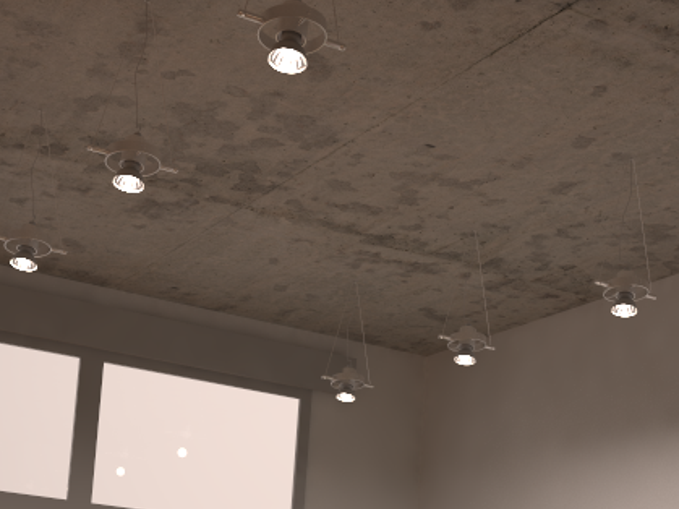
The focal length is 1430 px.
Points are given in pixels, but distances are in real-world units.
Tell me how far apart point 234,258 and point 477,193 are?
3.96ft

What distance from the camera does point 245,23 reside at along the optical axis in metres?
3.74

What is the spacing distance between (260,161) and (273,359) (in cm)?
186

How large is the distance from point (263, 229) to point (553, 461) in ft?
5.07

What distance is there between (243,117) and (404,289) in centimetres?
166

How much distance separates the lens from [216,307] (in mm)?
6220

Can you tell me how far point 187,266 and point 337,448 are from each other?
4.05 ft

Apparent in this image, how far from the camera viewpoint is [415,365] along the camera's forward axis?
6729mm

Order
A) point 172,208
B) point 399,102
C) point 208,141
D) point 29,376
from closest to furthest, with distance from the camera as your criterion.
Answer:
point 399,102 < point 208,141 < point 172,208 < point 29,376

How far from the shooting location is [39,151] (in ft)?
15.3

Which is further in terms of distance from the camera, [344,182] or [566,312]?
[566,312]

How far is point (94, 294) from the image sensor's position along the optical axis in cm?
603

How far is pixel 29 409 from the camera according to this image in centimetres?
576

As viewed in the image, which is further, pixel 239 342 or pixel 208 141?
pixel 239 342

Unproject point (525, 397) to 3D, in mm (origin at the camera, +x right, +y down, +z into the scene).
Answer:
(783, 595, 5998)

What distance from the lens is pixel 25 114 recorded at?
4.39m

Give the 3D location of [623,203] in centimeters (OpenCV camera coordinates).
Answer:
(92, -16, 471)

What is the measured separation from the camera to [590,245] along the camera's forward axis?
5115 millimetres

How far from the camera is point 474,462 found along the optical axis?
623 centimetres

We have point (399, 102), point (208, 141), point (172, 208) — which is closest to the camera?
point (399, 102)

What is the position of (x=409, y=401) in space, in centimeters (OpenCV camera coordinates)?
(32, 68, 666)

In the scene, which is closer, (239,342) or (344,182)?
(344,182)

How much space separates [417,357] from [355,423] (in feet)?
1.57
